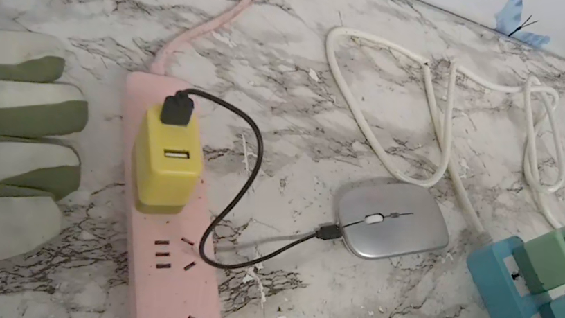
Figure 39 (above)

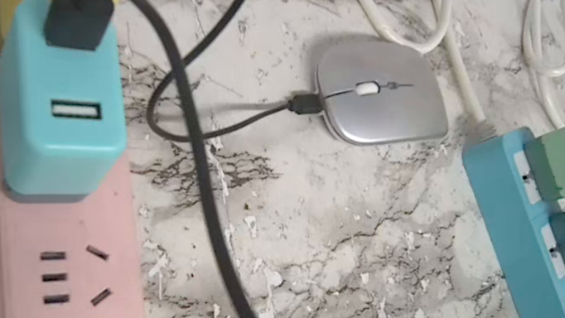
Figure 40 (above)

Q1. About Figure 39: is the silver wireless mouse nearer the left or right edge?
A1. right

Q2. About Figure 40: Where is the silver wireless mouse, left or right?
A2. right

